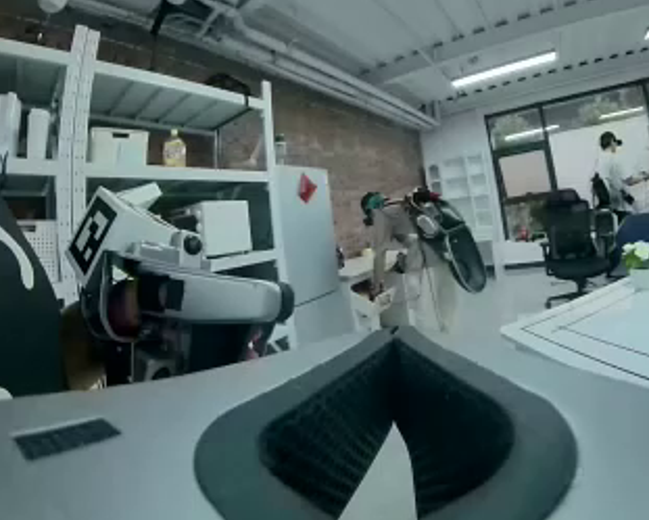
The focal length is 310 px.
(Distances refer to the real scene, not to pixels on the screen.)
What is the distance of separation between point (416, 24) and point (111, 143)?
269.3 cm

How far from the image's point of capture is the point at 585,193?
3636 millimetres

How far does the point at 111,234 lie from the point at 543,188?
5286mm

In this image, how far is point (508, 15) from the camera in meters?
2.042

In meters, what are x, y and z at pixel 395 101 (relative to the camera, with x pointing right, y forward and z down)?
(0.830, 3.452, -1.926)

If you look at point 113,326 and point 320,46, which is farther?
point 320,46

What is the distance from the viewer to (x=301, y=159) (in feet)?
9.357

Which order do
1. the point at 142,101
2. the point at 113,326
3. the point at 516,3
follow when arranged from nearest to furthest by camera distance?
the point at 113,326
the point at 142,101
the point at 516,3

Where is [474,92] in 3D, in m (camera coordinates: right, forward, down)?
(2.338, 4.100, -2.582)

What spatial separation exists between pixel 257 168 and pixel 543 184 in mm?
4402

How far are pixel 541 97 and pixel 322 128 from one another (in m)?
3.568

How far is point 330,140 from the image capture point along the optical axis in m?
3.160

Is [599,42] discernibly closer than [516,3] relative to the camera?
No

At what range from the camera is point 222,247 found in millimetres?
1607

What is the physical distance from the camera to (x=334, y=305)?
225.1 centimetres

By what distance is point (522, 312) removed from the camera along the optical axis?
2835mm

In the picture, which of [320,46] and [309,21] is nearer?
[309,21]

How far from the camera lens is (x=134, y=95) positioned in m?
1.358

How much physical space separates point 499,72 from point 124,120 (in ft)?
11.216

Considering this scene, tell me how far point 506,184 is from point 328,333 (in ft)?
13.021

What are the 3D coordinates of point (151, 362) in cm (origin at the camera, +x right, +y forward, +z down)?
(-12.3, 22.4, 7.6)

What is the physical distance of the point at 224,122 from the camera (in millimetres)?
1937

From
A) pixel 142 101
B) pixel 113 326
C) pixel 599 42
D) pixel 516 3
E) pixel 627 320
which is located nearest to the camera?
pixel 113 326
